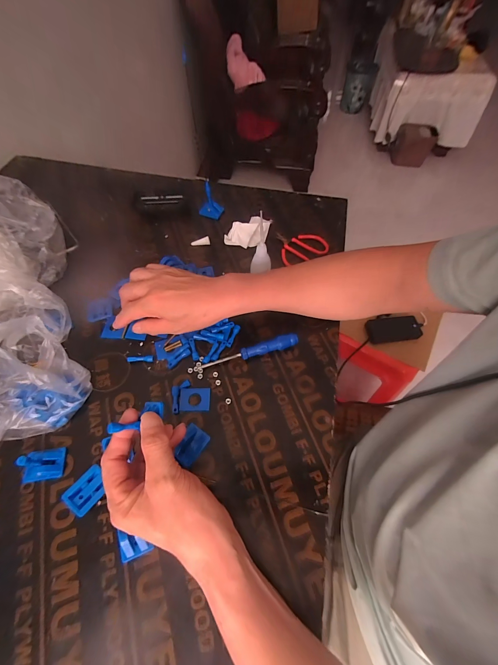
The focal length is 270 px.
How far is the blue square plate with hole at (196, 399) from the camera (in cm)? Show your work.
Opposite edges: (178, 399), (210, 399)
Actual span across the view ~ 4.3 cm
Span in pixels = 210 - 178 = 32 px
Distance = focal length * actual span / span in pixels = 270 * 4.3 / 32 = 36.3 cm
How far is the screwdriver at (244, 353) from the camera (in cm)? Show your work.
Opposite edges: (197, 371), (298, 337)
Actual span across the view ~ 15.7 cm
Span in pixels = sqrt((298 - 197)**2 + (371 - 337)**2) = 107 px
Distance = focal length * actual span / span in pixels = 270 * 15.7 / 107 = 39.6 cm
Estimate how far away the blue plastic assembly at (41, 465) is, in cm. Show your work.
Opposite edges: (15, 463), (67, 455)
Actual span across the view ~ 6.1 cm
Span in pixels = sqrt((67 - 15)**2 + (463 - 455)**2) = 53 px
Distance = focal length * actual span / span in pixels = 270 * 6.1 / 53 = 31.1 cm
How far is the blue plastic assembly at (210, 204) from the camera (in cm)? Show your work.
Opposite edges: (208, 181), (201, 216)
Actual span across the view ~ 7.1 cm
Span in pixels = sqrt((208 - 201)**2 + (216 - 181)**2) = 36 px
Distance = focal length * actual span / span in pixels = 270 * 7.1 / 36 = 53.2 cm
